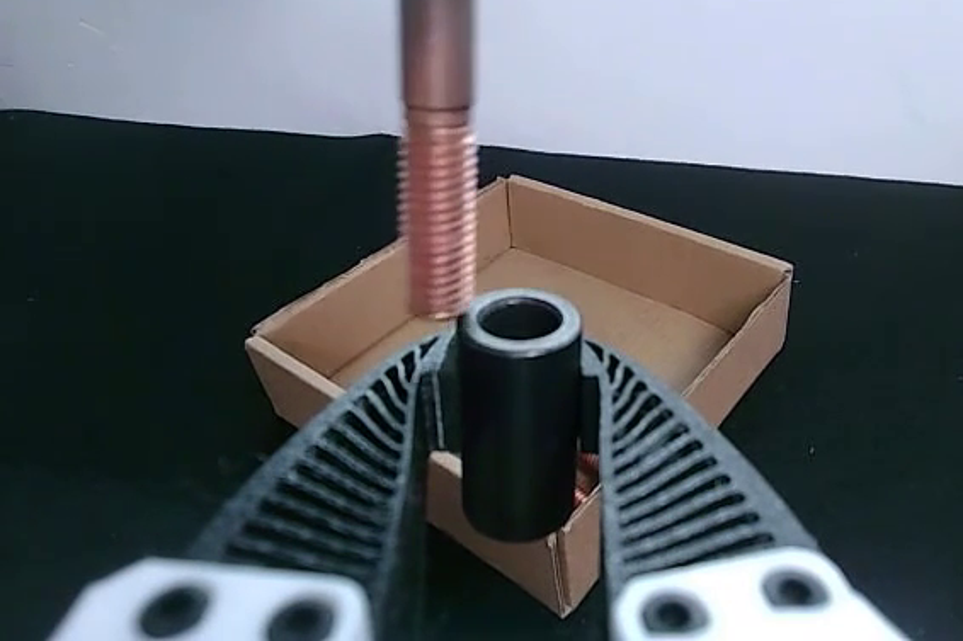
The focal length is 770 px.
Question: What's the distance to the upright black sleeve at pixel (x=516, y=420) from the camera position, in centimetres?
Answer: roughly 11.5 cm

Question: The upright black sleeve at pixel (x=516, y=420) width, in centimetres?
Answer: roughly 1.9 cm

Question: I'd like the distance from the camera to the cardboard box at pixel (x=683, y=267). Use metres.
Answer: roughly 0.389 m

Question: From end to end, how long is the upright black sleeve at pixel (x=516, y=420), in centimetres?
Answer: roughly 4.2 cm

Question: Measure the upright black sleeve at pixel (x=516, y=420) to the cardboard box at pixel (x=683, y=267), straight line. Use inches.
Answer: roughly 11.1 in

